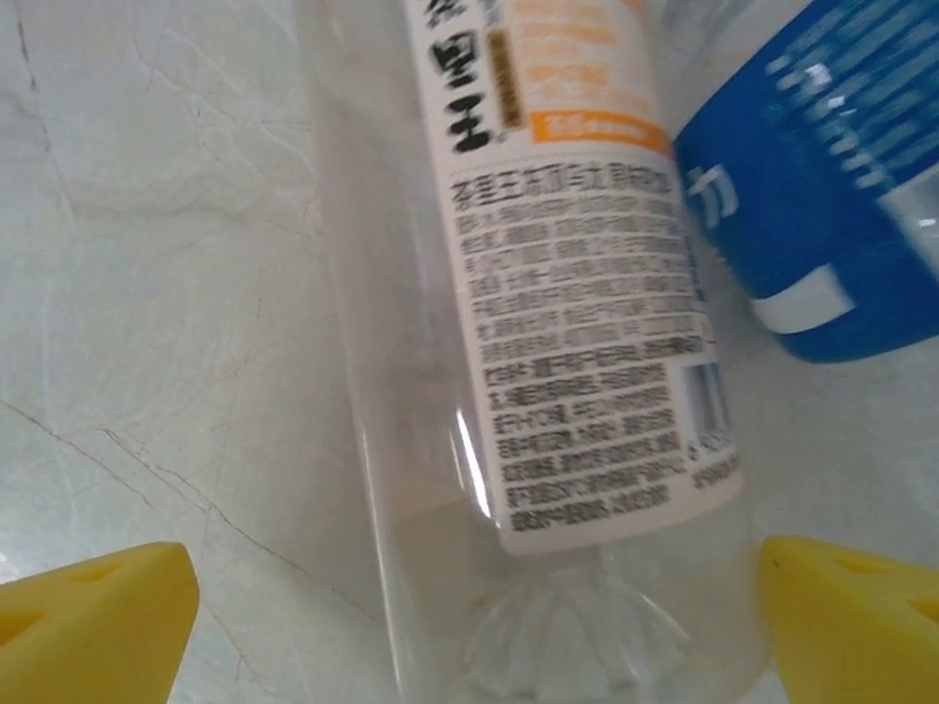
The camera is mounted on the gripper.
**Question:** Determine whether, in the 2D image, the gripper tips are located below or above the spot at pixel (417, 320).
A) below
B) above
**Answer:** A

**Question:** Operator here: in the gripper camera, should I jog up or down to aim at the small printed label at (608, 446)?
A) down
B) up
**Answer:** B

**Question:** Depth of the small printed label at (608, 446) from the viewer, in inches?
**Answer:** 3 inches

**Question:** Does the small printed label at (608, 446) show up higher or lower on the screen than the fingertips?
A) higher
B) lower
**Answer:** A

